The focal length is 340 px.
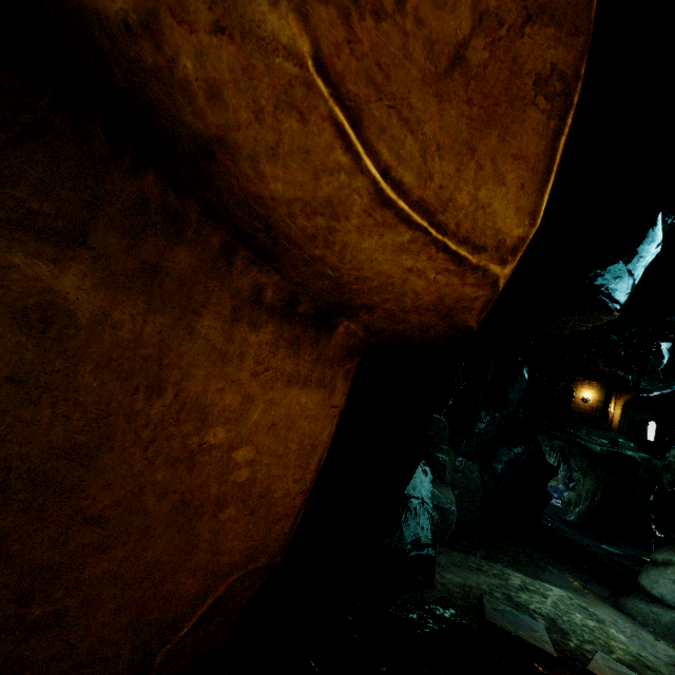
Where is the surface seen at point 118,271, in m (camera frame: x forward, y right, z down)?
(1.74, -1.13, -0.34)

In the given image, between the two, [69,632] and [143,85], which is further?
[69,632]

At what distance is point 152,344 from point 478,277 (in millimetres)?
1781

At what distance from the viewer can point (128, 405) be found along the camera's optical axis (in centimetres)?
179

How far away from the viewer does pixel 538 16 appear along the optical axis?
5.02 ft

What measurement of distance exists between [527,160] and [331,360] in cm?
154

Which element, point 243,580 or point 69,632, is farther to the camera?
point 243,580

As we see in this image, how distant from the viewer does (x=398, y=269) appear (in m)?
1.78

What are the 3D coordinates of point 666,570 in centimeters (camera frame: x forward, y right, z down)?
(866, 843, 597)

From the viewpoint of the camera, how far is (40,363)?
1639mm

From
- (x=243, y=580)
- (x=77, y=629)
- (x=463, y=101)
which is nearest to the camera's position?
(x=463, y=101)

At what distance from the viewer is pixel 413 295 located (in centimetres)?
197

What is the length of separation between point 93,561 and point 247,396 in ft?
3.59

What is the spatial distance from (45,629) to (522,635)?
7.19 meters

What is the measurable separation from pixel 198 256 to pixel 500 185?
1.63 m

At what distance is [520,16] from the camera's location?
4.97 ft

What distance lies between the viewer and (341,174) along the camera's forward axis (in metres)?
1.40

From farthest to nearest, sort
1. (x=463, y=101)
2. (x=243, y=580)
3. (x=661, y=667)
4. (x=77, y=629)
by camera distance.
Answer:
(x=661, y=667), (x=243, y=580), (x=77, y=629), (x=463, y=101)

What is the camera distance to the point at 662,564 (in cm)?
882

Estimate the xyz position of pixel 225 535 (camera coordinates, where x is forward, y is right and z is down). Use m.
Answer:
(1.99, -0.66, 1.16)

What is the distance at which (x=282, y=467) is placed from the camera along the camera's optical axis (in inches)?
83.6

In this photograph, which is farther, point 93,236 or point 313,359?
point 313,359

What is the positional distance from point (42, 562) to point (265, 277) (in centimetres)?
180
